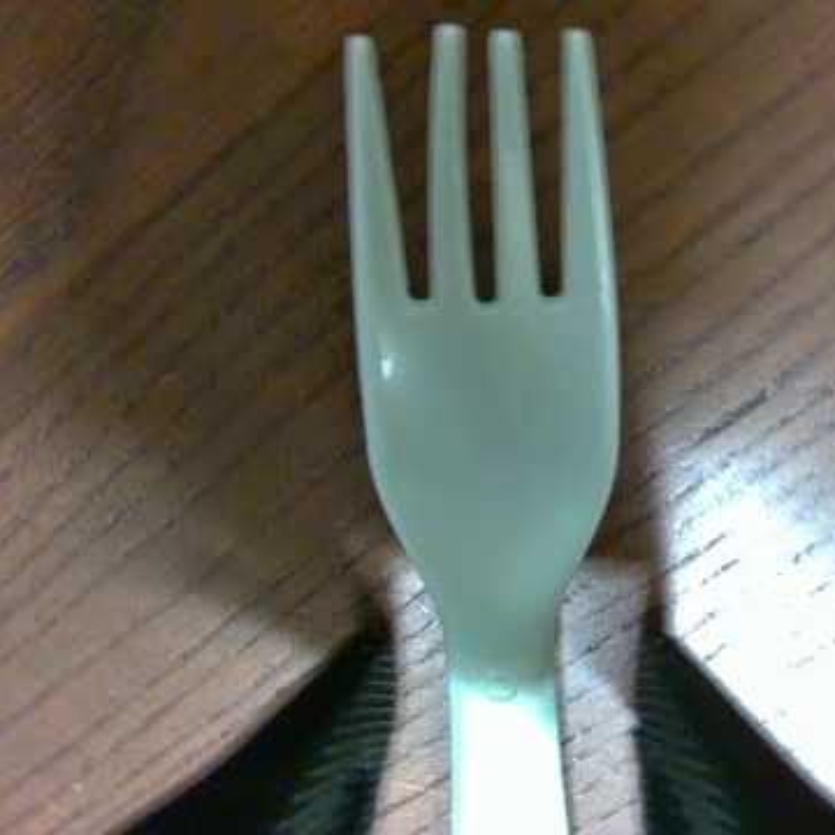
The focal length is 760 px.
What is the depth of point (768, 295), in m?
0.074
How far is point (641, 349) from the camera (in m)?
0.076
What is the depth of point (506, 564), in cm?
7.9
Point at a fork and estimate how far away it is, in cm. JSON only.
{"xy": [488, 374], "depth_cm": 7.2}
